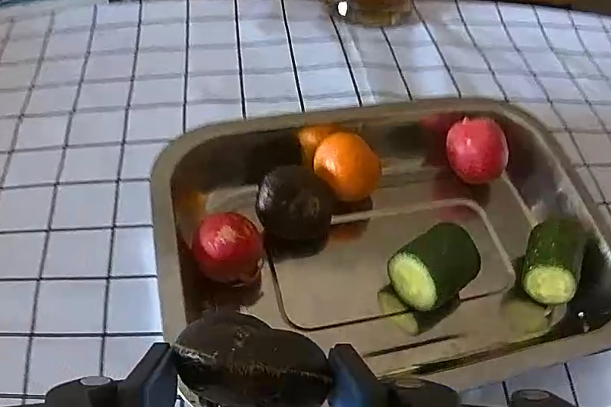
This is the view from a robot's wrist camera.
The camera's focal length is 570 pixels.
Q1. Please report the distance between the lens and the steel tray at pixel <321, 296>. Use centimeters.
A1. 30.2 centimeters

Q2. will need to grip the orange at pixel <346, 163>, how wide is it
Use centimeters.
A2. 4.1 centimeters

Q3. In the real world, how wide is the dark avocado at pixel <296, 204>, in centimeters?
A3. 4.4 centimeters

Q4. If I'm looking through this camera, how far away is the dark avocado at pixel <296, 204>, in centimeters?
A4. 30.8 centimeters

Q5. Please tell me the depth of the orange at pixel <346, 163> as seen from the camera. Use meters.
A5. 0.316 meters

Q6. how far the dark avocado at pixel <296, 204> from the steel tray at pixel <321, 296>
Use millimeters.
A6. 52 millimeters

